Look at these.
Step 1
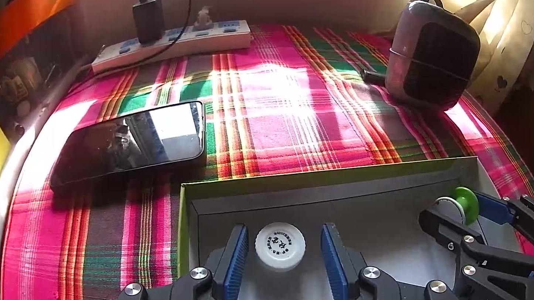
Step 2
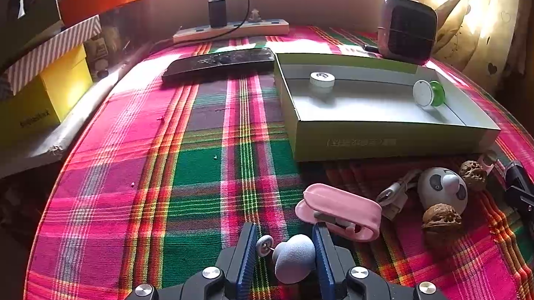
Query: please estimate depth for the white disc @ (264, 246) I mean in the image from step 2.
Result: 11.5 centimeters
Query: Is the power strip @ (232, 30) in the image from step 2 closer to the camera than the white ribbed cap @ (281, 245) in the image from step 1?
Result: No
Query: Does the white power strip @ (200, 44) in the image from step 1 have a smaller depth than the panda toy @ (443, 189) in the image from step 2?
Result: No
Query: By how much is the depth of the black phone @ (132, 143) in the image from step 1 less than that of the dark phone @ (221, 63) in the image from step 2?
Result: 11.7 centimeters
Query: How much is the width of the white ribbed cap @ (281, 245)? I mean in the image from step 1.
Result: 2.7 centimeters
